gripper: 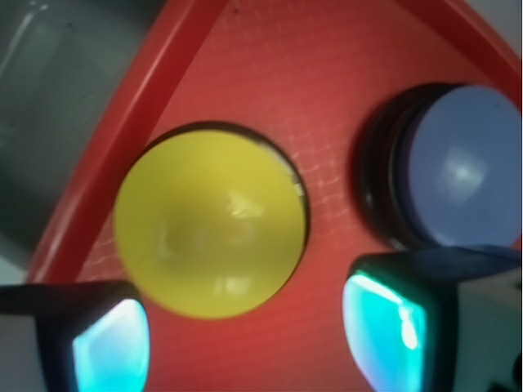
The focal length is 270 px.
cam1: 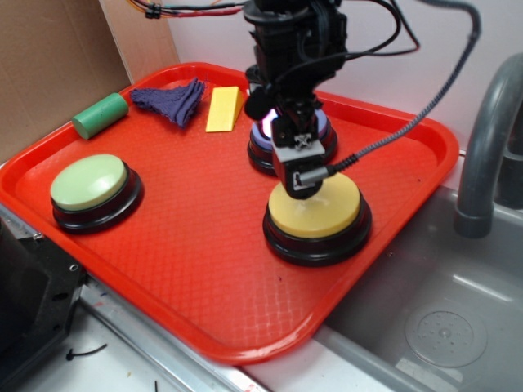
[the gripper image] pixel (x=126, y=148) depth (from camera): 0.12 meters
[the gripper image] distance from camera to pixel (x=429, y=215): 0.10 meters
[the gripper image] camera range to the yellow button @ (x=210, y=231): 0.10 meters
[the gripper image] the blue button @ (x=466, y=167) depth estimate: 0.10 meters
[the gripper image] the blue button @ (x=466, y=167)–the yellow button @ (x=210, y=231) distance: 0.10 meters
